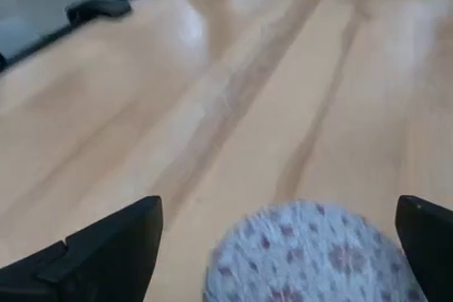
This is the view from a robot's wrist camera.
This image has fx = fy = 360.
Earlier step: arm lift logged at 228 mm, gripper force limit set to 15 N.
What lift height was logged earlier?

The logged lift height was 228 mm.

Find: distance between gripper tips and the small patterned white tin seen at (314,273). No need to be exact.

1in.

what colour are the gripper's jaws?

The gripper's jaws are black.

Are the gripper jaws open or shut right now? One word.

Open

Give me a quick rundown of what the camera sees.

A rounded object with a small floral pattern sits on a wood-grain surface at the bottom of the view. The two gripper jaws come in from either side of the frame. Part of another item is visible in the top left corner, and the picture is a bit blurry.

